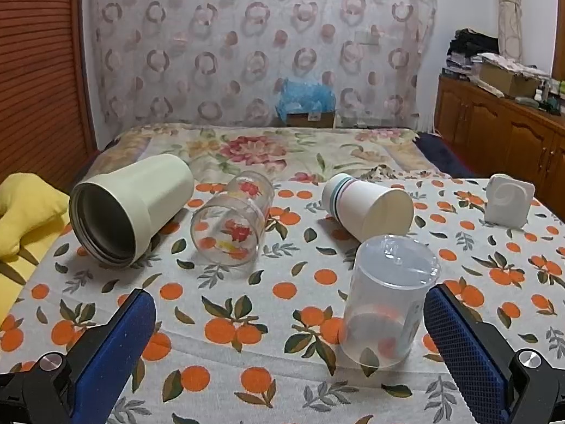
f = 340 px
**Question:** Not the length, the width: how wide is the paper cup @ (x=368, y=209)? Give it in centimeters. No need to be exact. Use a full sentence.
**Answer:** The paper cup @ (x=368, y=209) has a width of 6 cm.

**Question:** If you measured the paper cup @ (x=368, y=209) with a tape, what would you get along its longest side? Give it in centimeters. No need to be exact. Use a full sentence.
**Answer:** The span of the paper cup @ (x=368, y=209) along its longest direction is 10 cm.

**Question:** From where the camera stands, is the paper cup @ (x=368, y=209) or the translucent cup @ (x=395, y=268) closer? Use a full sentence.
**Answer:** The paper cup @ (x=368, y=209) and the translucent cup @ (x=395, y=268) differ in depth, and the closer of them is the translucent cup.

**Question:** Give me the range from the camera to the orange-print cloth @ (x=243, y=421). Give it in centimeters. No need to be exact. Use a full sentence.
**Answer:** The distance between the lens and the orange-print cloth @ (x=243, y=421) is 17 cm.

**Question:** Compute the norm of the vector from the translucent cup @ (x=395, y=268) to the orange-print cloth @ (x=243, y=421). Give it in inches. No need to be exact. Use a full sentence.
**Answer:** The distance separating the translucent cup @ (x=395, y=268) and the orange-print cloth @ (x=243, y=421) is roughly 5 in.

